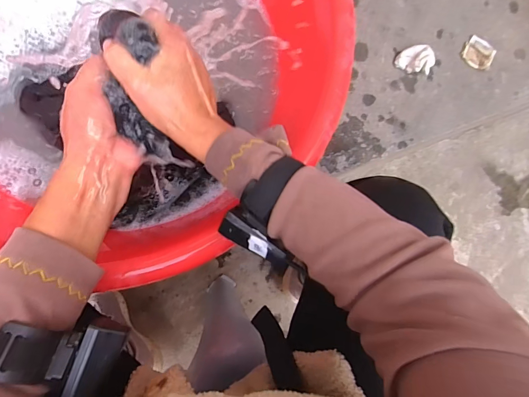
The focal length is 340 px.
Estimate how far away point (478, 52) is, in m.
0.621
